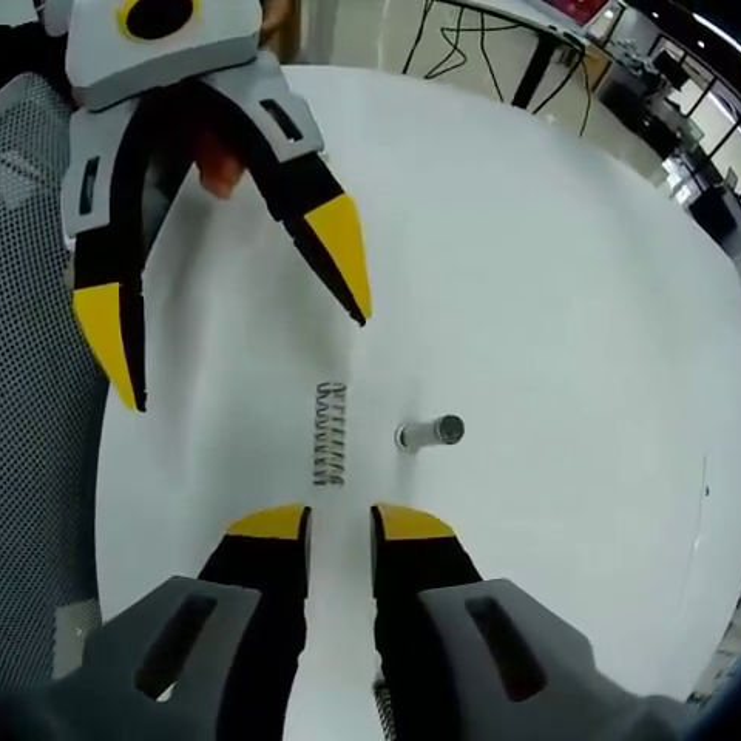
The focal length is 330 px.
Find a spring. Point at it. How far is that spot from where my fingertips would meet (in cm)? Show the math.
Where the fingertips would meet: pixel (337, 516), depth ~ 12.5 cm
Spring: pixel (332, 394), depth ~ 17.3 cm
Ahead = object depth - fingertip depth = 17.3 - 12.5 = 4.8 cm
Right of the fingertips ~ -0.1 cm
Down from the fingertips ~ -4.7 cm
Straight-line distance = sqrt(ahead**2 + right**2 + down**2) = sqrt(4.8**2 + (-0.1)**2 + (-4.7)**2) = 6.7 cm
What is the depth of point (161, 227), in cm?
20.6
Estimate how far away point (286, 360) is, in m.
0.18
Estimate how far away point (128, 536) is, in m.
0.15
